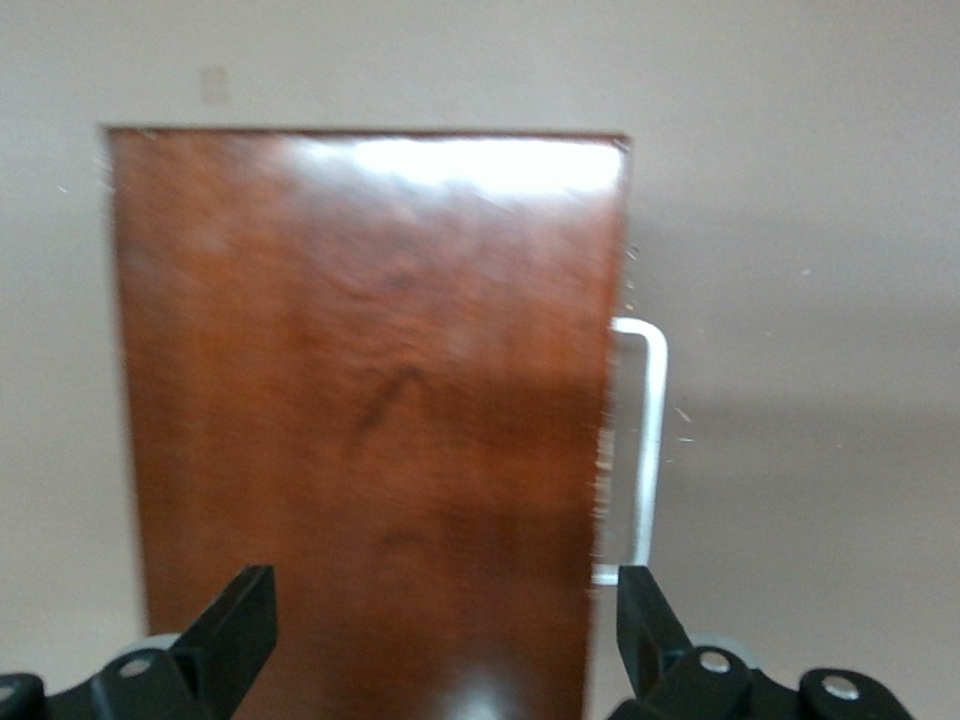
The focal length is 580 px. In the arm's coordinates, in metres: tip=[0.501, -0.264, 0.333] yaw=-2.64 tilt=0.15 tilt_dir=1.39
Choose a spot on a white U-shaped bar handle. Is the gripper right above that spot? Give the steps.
White U-shaped bar handle: at (627, 326)
Spot straight below the gripper: (490, 435)
Offset right in the image ≈ 0.097 m
Offset up in the image ≈ 0.025 m
Image right, in the arm's axes = (cos(yaw), sin(yaw)) = (cos(-2.64), sin(-2.64)) = (-0.877, -0.481)
Image up, in the arm's axes = (-sin(yaw), cos(yaw)) = (0.481, -0.877)
Move = offset right · image right + offset up · image up = 0.097 · (-0.877, -0.481) + 0.025 · (0.481, -0.877) = (-0.073, -0.069) m
Target = tip + move = (0.501, -0.264) + (-0.073, -0.069) = (0.428, -0.333) m
Length of the move = √((-0.073)² + (-0.069)²) = 0.100 m
Lined up (within 0.02 m)? 0.100 ≥ 0.02, so no
